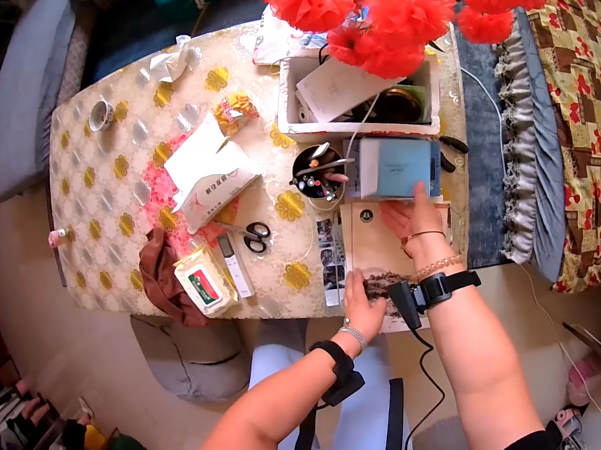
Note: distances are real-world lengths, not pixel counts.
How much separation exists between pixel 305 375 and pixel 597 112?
3.260ft

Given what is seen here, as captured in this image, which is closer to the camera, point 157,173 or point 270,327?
point 157,173

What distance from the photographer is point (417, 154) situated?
414mm

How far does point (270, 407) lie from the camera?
0.920 ft

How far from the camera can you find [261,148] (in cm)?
59.2

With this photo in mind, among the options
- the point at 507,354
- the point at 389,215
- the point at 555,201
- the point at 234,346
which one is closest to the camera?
the point at 507,354

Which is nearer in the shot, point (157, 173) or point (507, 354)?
point (507, 354)

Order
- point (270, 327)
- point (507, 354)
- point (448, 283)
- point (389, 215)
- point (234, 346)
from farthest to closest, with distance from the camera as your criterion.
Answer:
point (234, 346)
point (270, 327)
point (389, 215)
point (448, 283)
point (507, 354)

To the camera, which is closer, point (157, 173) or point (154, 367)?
point (157, 173)

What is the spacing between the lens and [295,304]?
2.116 ft

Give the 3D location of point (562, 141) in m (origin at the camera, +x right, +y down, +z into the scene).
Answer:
(0.699, -0.252, 0.509)

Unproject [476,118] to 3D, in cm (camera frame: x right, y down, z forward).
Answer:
(65.3, -42.8, 88.7)

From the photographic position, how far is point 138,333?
3.708 feet

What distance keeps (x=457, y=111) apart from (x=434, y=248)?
0.360 m

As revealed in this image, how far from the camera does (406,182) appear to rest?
42.5cm

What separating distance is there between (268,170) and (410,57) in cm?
38.9

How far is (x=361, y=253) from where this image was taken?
54.8 cm

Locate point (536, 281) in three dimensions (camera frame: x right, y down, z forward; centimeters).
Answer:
(108.1, 26.0, 96.4)

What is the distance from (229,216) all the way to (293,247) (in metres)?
0.161

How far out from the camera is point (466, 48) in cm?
83.8

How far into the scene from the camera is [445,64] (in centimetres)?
49.7

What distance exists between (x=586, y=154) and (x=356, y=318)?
760mm

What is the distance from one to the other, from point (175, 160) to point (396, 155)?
19.40 inches
